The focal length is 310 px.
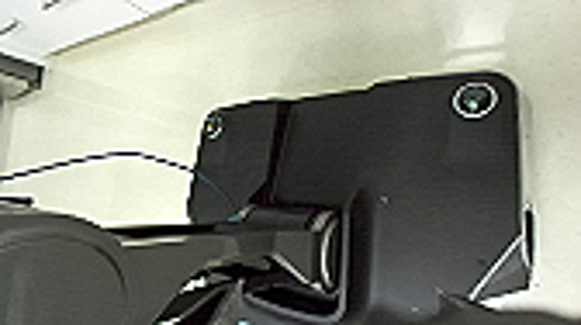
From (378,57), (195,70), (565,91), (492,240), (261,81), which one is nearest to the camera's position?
(492,240)

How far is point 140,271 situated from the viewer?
23.2 centimetres

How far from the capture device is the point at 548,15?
658 mm

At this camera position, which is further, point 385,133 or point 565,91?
point 565,91

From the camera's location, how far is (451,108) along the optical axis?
47.5 centimetres

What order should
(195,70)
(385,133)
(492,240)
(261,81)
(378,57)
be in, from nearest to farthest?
(492,240), (385,133), (378,57), (261,81), (195,70)

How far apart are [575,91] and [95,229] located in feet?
2.71

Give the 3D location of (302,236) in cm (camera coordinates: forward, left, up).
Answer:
(43.1, -1.7, -10.4)

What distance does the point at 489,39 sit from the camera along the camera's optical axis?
0.71 meters

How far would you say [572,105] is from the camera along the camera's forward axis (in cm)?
61.6

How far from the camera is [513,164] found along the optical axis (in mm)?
425

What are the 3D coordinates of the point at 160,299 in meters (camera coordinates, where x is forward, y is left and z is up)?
(0.245, 0.102, -0.109)

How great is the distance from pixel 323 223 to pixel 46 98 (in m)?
2.31

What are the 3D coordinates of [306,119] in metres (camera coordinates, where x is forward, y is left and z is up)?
(0.675, -0.034, 0.092)

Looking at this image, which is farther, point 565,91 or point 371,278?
point 565,91

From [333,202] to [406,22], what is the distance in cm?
55.3

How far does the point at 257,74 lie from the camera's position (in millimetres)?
1063

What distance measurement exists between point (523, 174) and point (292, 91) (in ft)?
2.22

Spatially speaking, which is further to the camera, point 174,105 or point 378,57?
point 174,105

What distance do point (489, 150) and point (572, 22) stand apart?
0.44m

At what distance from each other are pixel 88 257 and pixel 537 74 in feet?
2.72

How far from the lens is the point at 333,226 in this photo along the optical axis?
46.8 cm

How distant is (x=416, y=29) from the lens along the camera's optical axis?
31.57 inches
